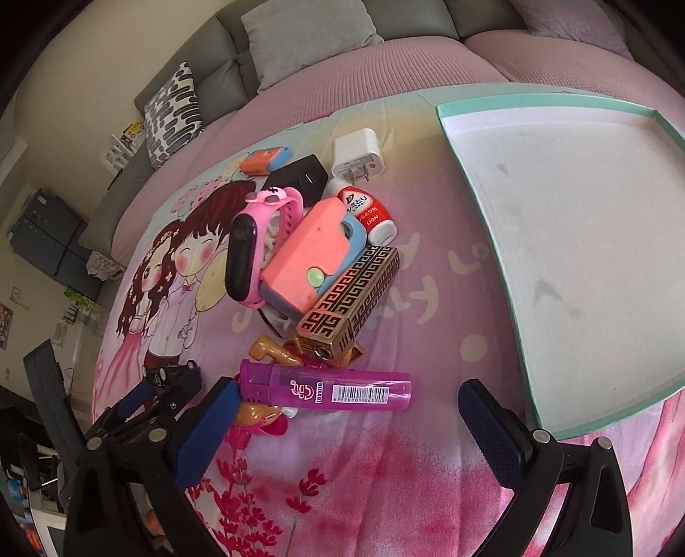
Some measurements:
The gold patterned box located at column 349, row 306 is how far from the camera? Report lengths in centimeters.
11.9 centimeters
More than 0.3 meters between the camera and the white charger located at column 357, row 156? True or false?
false
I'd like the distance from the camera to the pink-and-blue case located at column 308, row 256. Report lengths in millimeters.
131 millimeters
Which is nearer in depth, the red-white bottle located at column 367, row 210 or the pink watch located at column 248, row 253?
the pink watch
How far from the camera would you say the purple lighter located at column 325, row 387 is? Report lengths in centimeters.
11.2 centimeters
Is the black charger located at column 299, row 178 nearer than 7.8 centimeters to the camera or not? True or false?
false
